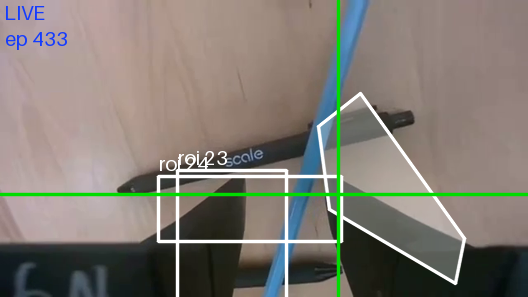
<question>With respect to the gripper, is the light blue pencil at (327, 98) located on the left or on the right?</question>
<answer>right</answer>
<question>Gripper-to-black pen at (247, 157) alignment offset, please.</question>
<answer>left: 0.018m; up: 0.008m</answer>
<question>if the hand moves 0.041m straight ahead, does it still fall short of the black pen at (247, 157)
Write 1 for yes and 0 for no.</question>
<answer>0</answer>
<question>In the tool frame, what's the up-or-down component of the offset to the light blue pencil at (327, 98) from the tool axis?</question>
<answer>up: 0.035m</answer>
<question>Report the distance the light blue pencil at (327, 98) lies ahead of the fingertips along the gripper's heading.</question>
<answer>0.018m</answer>
